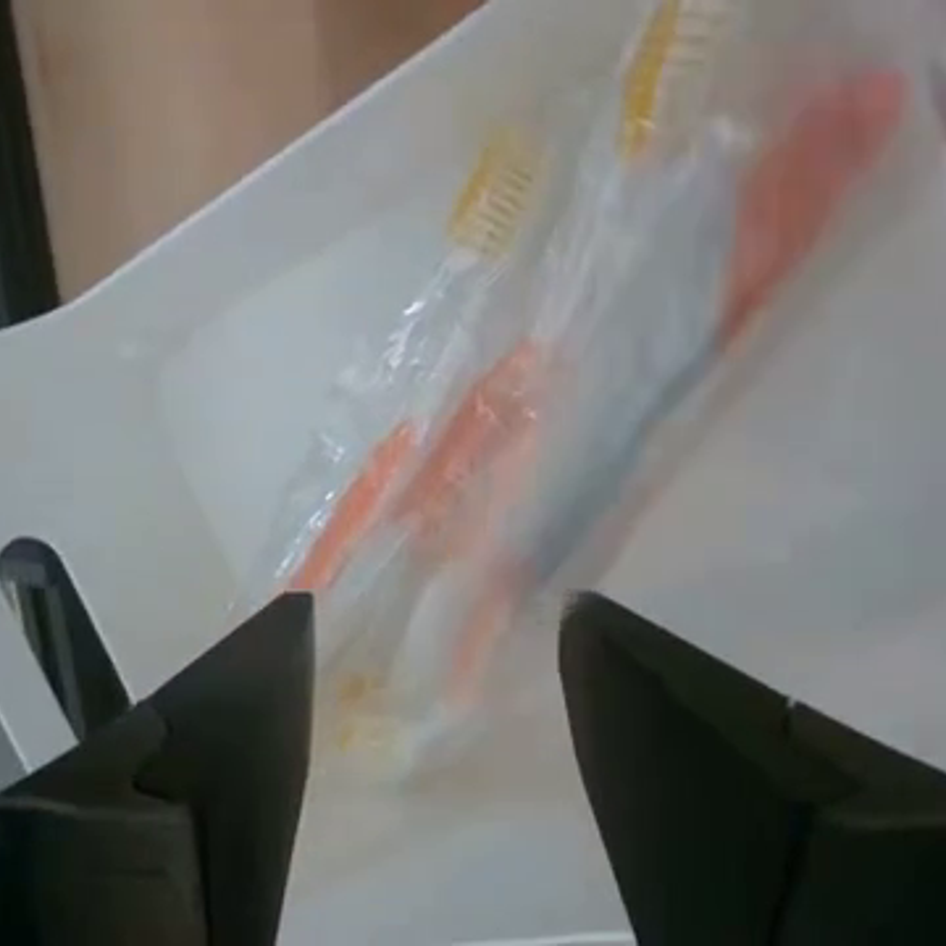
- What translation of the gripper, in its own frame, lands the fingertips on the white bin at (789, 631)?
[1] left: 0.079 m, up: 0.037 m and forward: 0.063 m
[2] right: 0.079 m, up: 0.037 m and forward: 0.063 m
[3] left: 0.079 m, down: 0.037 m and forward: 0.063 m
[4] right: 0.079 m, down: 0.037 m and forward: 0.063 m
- 4
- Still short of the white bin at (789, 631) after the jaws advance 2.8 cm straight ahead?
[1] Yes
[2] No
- 1
